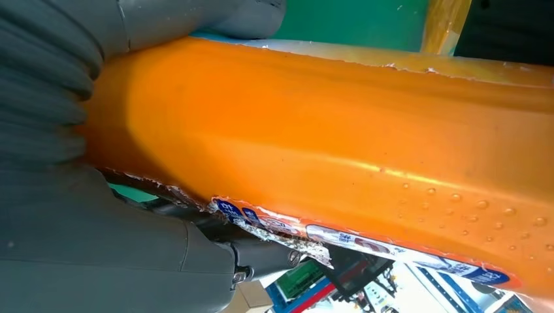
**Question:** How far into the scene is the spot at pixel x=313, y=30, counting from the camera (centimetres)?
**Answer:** Close to 30.8 cm.

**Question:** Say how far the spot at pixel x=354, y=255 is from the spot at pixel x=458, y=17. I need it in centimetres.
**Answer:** It's about 166.1 cm.

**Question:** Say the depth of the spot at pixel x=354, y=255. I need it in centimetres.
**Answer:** 181.3 cm or so.

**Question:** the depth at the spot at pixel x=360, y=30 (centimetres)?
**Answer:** About 34.7 cm.

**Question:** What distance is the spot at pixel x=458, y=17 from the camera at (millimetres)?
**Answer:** I'd say 396 mm.

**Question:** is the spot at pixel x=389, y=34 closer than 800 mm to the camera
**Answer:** Yep.

